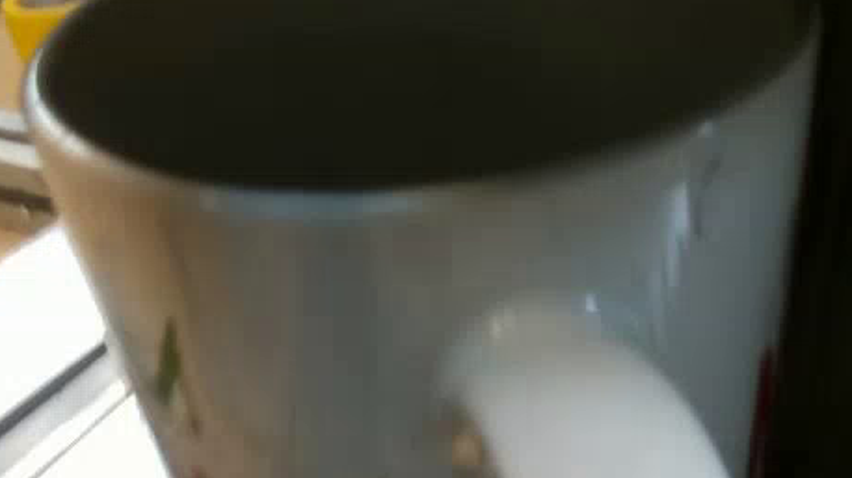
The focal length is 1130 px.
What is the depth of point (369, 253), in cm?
9.6
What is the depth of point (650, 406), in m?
0.09
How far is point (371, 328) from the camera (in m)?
0.10
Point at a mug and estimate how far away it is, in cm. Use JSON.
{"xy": [419, 203], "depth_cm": 9.3}
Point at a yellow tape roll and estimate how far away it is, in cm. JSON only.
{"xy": [36, 4], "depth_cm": 53.6}
